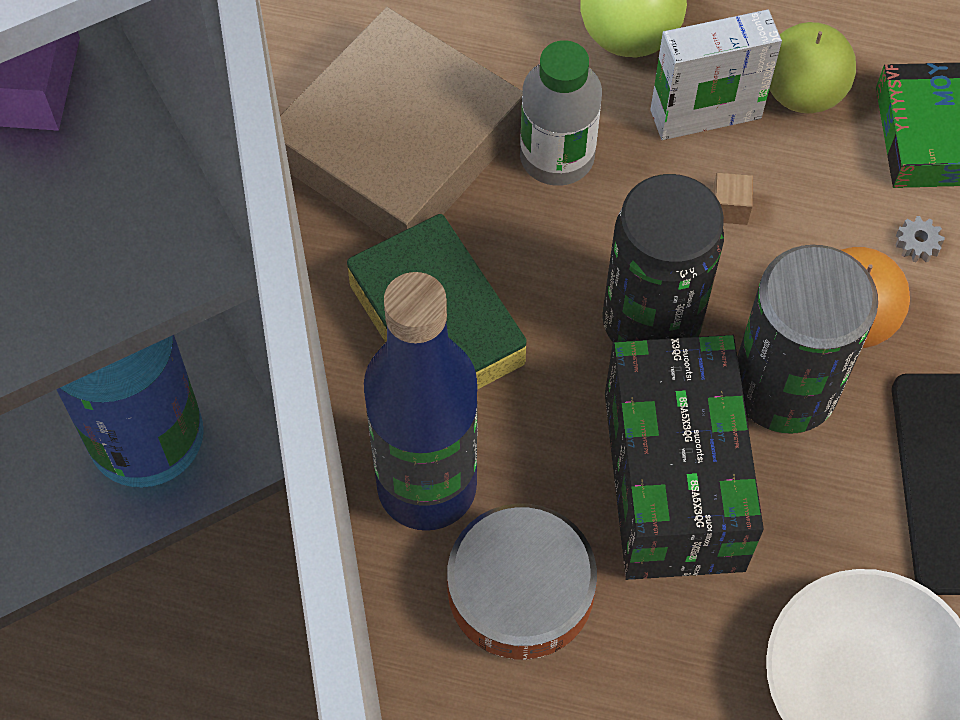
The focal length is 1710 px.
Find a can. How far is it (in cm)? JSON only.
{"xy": [804, 336], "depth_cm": 93.5}
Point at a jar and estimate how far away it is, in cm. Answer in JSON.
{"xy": [663, 260], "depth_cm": 95.2}
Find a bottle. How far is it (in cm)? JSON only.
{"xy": [422, 410], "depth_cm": 87.7}
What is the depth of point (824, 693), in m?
0.97
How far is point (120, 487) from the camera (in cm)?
100.9
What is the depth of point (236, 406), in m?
1.03
